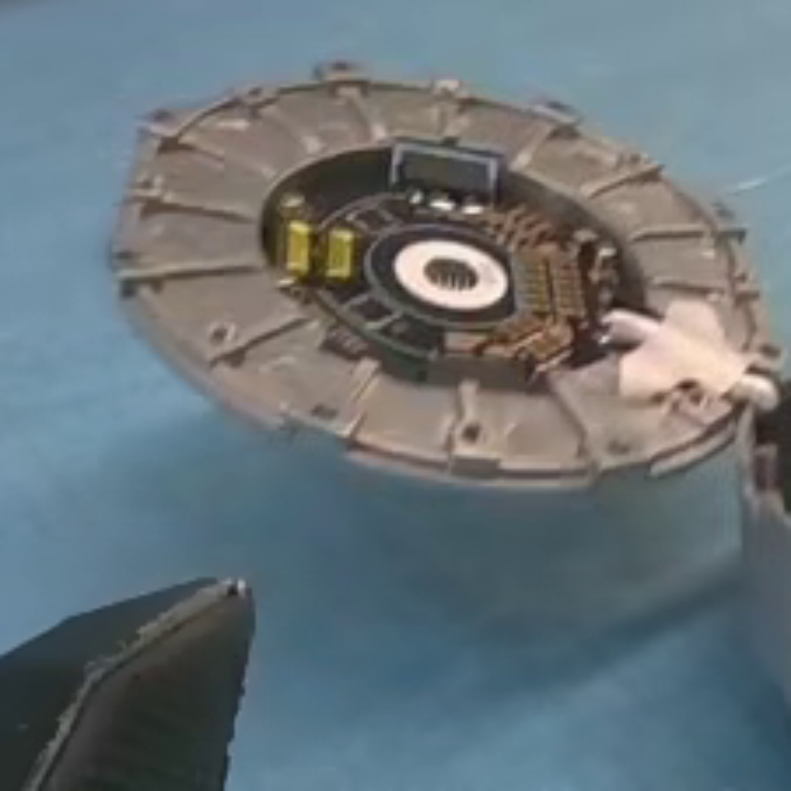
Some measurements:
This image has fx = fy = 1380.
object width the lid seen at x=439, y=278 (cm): 8.7
